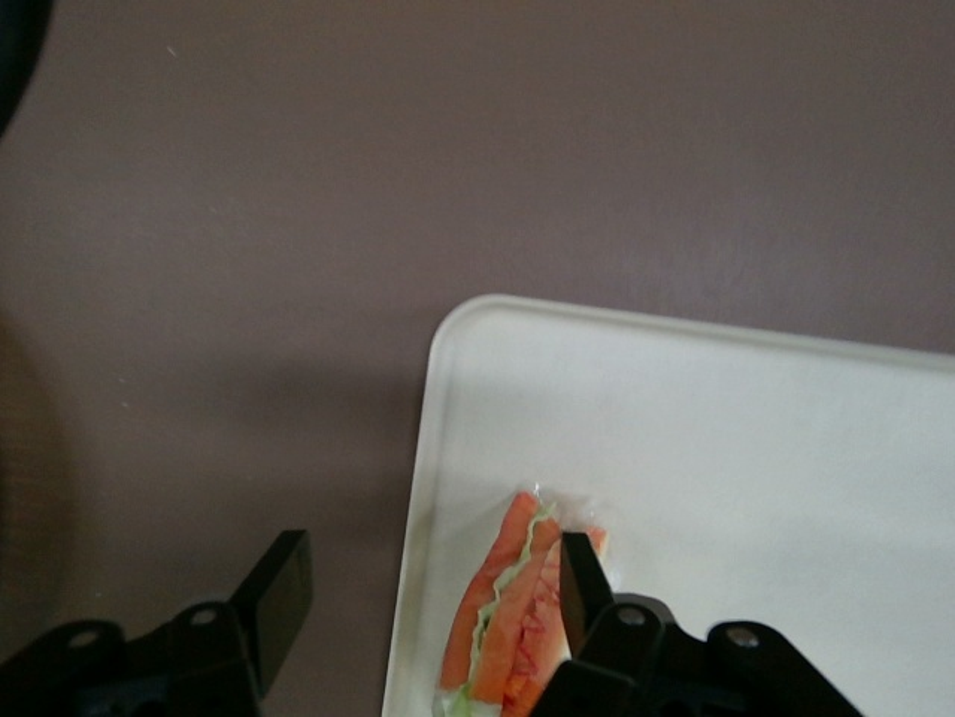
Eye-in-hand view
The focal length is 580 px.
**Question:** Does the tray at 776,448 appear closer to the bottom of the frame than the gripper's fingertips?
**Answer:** no

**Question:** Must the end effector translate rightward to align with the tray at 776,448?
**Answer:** yes

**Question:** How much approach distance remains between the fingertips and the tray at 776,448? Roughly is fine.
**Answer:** approximately 12 centimeters

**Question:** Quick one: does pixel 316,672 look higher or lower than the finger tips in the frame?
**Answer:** lower

